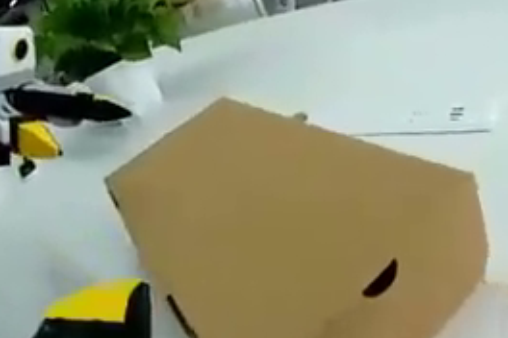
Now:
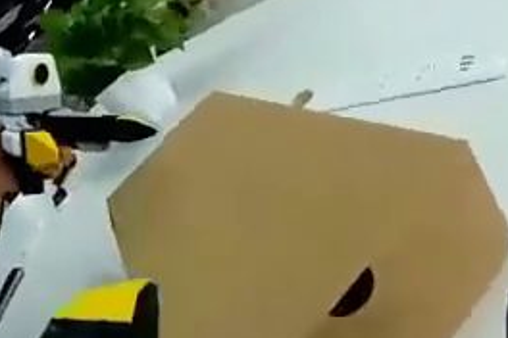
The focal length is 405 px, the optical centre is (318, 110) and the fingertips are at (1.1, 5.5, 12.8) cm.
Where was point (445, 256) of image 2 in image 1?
[443, 267]
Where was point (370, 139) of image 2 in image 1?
[381, 161]
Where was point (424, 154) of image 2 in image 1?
[431, 181]
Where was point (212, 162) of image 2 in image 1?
[228, 161]
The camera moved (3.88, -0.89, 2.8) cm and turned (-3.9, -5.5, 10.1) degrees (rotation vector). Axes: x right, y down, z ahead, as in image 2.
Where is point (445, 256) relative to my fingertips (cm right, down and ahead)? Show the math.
Match in image 1: (443, 267)
Lens distortion: too large to triangulate
Depth by eye ≈ 15.4 cm
Right of the camera ≈ 5.3 cm
Down from the camera ≈ 6.1 cm
Offset = (right, down, depth) - fingertips = (5.3, 6.1, 15.4) - (1.1, 5.5, 12.8) = (4.2, 0.6, 2.6) cm
If I closed now, would that point be between the fingertips? no
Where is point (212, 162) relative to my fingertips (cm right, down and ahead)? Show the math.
Match in image 1: (228, 161)
Lens distortion: small
With the camera's turn undone = (228, 161) rotated by (3.9, 5.5, -10.1) degrees = (276, 144)
Shift in x = 276 - 212 = 64 px
Pixels from centre = 276 - 318 = -42 px
Depth = (focal length * move right - pixels from centre * move ahead) / shift = (405 * 3.88 - (-42) * 2.8) / 64 = (1571.4 - (-117.6)) / 64 = 1689 / 64 = 26.4 cm
Right of the camera ≈ -7.1 cm
Down from the camera ≈ 3.5 cm
Offset = (right, down, depth) - fingertips = (-7.1, 3.5, 26.4) - (1.1, 5.5, 12.8) = (-8.2, -2.0, 13.6) cm
If I closed now, would that point be between the fingertips? no
